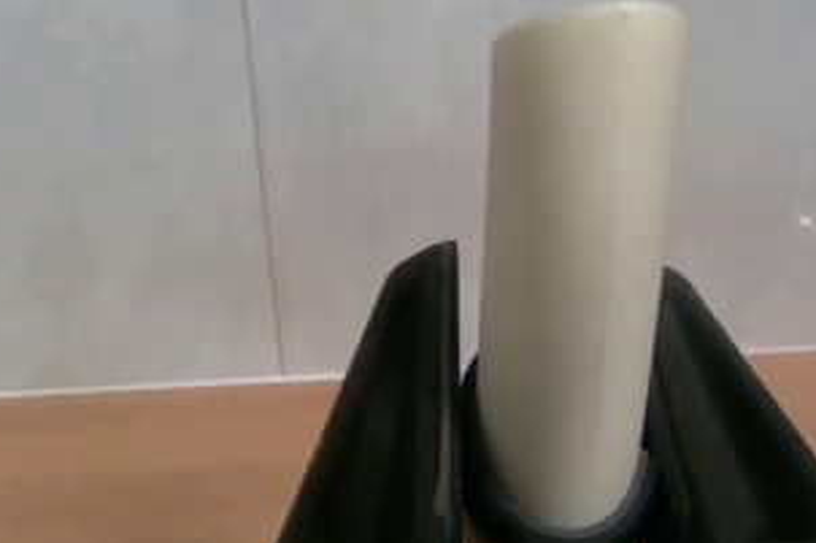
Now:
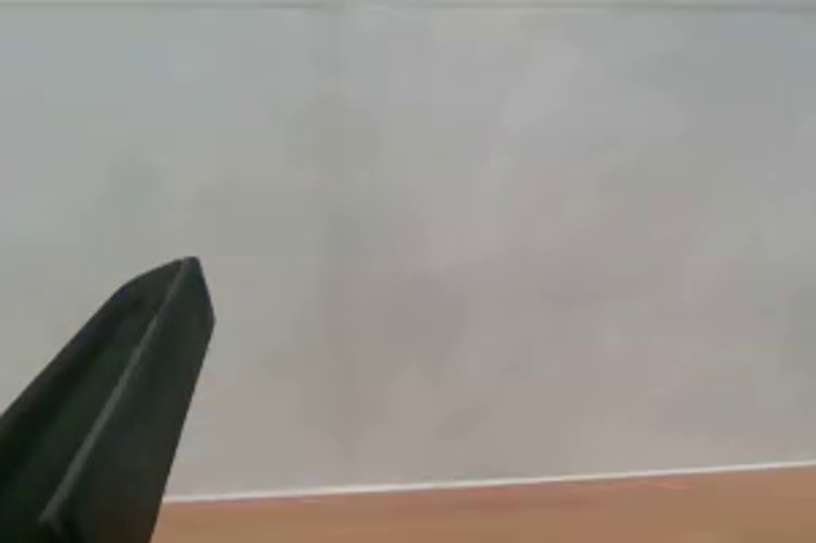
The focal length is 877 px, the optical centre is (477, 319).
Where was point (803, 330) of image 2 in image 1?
[758, 216]
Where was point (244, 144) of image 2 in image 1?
[152, 12]
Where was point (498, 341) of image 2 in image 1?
[438, 226]
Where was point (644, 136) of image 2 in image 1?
[591, 5]
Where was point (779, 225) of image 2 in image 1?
[735, 104]
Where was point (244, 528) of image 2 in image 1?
[175, 419]
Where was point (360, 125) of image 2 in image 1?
out of view
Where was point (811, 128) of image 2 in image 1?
out of view
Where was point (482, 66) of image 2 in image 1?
out of view
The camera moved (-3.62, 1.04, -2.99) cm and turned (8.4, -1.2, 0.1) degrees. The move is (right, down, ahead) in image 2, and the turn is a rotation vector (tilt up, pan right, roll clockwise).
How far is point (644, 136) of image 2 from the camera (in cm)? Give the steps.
In image 1: (591, 5)
Lens distortion: small
Without the rotation = (591, 5) rotated by (-8.4, 1.2, -0.1) degrees = (604, 143)
Disparity in x = 604 - 644 = -40 px
Pixels from centre = 604 - 477 = 127 px
Depth = (focal length * move right - pixels from centre * move ahead) / disparity = (877 * (-3.62) - 127 * (-2.99)) / (-40) = (-3174.74 - (-379.73)) / (-40) = -2795.01 / (-40) = 69.9 cm
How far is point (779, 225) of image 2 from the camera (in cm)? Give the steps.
In image 1: (735, 104)
Lens distortion: small
Without the rotation = (735, 104) rotated by (-8.4, 1.2, -0.1) degrees = (748, 235)
Disparity in x = 748 - 779 = -31 px
Pixels from centre = 748 - 477 = 271 px
Depth = (focal length * move right - pixels from centre * move ahead) / disparity = (877 * (-3.62) - 271 * (-2.99)) / (-31) = (-3174.74 - (-810.29)) / (-31) = -2364.45 / (-31) = 76.3 cm
